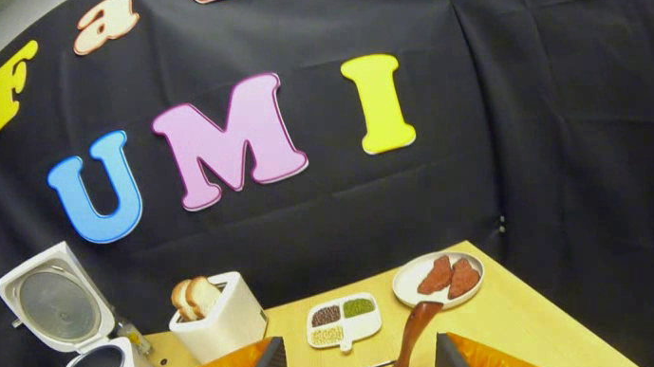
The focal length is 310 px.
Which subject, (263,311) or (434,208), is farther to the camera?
(434,208)

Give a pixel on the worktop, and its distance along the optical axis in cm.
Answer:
(554, 350), 29.2 cm

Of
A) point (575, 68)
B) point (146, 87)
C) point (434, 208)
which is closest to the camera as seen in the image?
point (575, 68)

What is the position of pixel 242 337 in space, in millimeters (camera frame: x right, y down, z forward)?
(-171, 330, 502)

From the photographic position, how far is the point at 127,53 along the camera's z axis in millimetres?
666

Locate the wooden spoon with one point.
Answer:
(402, 364)

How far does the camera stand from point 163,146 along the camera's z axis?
71.9 cm

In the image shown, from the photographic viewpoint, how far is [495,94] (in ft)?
2.591

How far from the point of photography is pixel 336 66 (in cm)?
77.4

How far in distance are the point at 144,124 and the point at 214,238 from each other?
1.321 ft

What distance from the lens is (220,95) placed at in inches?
28.70

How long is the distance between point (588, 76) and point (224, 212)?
1.019m

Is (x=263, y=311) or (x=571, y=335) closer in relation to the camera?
(x=571, y=335)

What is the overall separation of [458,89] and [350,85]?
0.343 metres

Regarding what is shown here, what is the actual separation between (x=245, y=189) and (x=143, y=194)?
293 millimetres

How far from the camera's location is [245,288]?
609mm

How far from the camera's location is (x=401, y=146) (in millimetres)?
820

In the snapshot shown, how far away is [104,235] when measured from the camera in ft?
2.300

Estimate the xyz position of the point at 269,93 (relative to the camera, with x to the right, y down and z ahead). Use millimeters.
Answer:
(-152, -265, 750)
